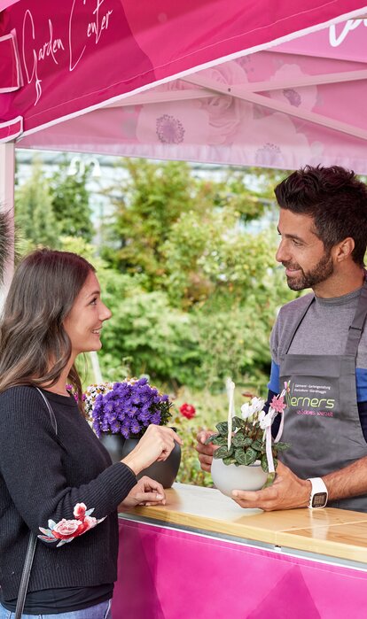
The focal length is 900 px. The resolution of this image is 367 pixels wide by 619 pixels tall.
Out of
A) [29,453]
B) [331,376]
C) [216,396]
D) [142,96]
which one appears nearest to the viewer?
[29,453]

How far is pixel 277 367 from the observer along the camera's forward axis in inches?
122

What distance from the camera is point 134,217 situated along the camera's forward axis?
11078mm

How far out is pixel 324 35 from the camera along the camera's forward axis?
391 centimetres

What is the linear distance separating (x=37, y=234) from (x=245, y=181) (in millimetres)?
2653

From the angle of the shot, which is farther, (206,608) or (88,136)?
(88,136)

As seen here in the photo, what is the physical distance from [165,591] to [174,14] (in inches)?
60.9

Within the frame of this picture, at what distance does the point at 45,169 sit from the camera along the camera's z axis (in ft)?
37.6

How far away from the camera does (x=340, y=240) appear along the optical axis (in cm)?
294

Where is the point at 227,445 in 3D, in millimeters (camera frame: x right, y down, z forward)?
(115, 359, 2373)

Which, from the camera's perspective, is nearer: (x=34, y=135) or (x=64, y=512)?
(x=64, y=512)

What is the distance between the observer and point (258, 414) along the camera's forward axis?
2363mm

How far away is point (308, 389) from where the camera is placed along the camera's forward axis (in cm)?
286

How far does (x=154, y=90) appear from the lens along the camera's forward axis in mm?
4121

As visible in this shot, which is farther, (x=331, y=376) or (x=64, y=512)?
(x=331, y=376)

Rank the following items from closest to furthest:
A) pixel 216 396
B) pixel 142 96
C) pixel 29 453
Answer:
pixel 29 453 < pixel 142 96 < pixel 216 396

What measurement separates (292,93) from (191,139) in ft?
1.70

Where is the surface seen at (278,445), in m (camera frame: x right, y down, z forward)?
(0.25, 0.36, 2.35)

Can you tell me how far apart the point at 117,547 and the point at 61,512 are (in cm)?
36

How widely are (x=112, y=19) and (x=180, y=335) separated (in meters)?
7.79

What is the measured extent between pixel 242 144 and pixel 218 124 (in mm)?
154

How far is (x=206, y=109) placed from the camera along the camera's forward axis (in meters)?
4.25

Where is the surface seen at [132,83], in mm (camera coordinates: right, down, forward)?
(-144, -637, 2541)
